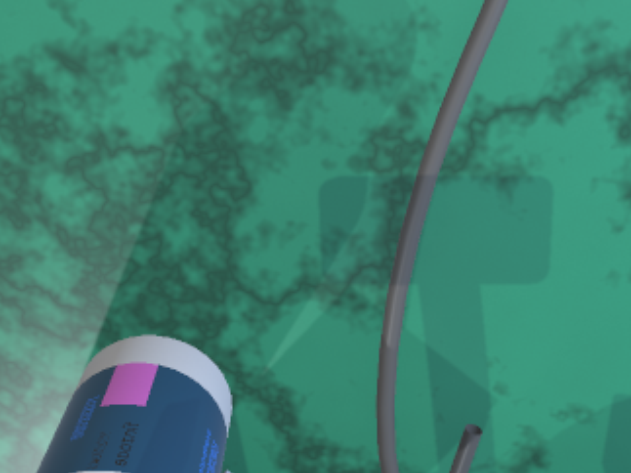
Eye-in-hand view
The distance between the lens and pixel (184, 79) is 24.1 cm.
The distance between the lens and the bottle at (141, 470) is 21.7 cm.
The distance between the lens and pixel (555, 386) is 27.4 cm.
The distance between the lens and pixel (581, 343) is 26.9 cm.
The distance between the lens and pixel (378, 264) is 26.0 cm.
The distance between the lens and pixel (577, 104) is 24.1 cm.
